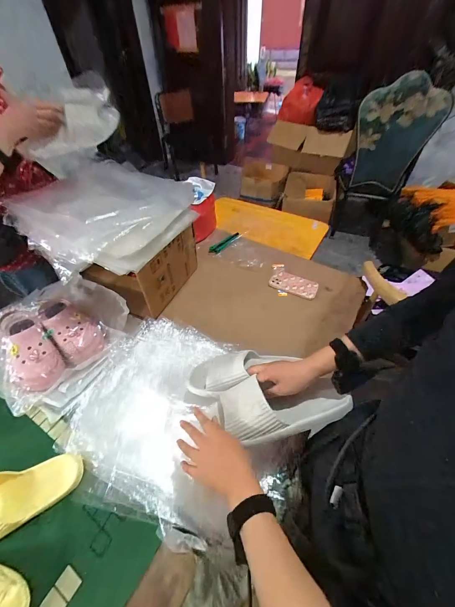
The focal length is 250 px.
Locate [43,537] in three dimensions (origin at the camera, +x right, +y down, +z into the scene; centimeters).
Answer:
(-34.2, 43.3, 47.0)

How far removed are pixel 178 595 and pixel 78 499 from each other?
0.813ft

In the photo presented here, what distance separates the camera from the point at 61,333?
2.176 feet

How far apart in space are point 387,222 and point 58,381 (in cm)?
199.2

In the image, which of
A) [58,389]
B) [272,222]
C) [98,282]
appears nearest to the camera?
[58,389]

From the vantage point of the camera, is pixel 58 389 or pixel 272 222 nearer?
pixel 58 389

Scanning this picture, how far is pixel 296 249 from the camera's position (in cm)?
105.8

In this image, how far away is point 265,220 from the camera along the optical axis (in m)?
1.086

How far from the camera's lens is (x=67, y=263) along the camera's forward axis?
0.596 m

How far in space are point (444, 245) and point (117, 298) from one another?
64.91 inches

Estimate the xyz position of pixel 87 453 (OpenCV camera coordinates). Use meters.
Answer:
(-0.296, 0.316, 0.535)

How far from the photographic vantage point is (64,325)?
0.674 metres

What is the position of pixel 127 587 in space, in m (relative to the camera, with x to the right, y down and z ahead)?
(-0.169, 0.482, 0.430)

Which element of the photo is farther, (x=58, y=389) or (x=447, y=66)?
(x=447, y=66)

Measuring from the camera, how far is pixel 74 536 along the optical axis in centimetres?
47.1

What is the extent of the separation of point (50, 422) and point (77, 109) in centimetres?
76.0

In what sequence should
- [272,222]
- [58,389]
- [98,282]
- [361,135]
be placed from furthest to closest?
[361,135]
[272,222]
[98,282]
[58,389]

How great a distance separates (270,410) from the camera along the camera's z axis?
1.420 ft

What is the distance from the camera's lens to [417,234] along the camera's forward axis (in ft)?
4.628

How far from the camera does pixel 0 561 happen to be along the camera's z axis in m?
0.449

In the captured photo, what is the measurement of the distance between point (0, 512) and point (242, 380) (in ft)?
1.655

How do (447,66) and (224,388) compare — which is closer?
(224,388)

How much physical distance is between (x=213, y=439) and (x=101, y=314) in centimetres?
50.5
